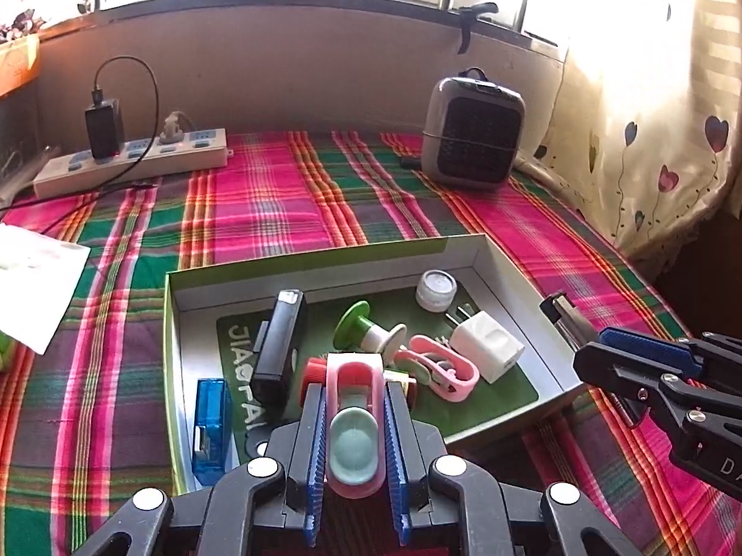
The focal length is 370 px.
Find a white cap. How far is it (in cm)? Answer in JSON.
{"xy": [437, 289], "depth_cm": 25.9}
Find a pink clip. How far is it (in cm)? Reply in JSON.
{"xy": [443, 368], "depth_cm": 21.5}
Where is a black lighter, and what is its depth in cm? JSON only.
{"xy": [282, 347], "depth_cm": 19.6}
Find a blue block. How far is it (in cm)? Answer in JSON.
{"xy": [212, 423], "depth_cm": 16.4}
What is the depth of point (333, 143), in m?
0.504
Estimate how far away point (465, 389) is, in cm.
20.4
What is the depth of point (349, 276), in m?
0.269
